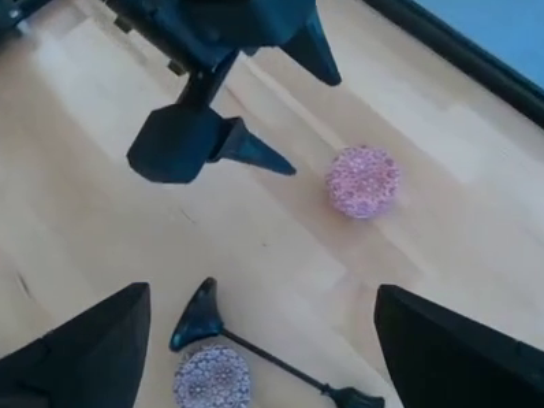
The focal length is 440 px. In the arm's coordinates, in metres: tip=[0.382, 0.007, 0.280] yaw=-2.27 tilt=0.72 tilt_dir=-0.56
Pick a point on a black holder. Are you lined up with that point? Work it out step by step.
Black holder: at (261, 356)
Spot straight below the gripper: (281, 365)
Offset right in the image: about -0.017 m
Offset up in the image: about 0.008 m
Image right, in the arm's axes = (cos(yaw), sin(yaw)) = (cos(-2.27), sin(-2.27)) = (-0.644, -0.765)
Image up, in the arm's axes = (-sin(yaw), cos(yaw)) = (0.765, -0.644)
Move = offset right * image right + offset up * image up = -0.017 * (-0.644, -0.765) + 0.008 * (0.765, -0.644) = (0.017, 0.008) m
Target = tip + move = (0.382, 0.007) + (0.017, 0.008) = (0.399, 0.015) m
Distance to move = sqrt(0.017^2 + 0.008^2) = 0.019 m
Lined up (within 0.02 m)? 0.019 < 0.02, so yes
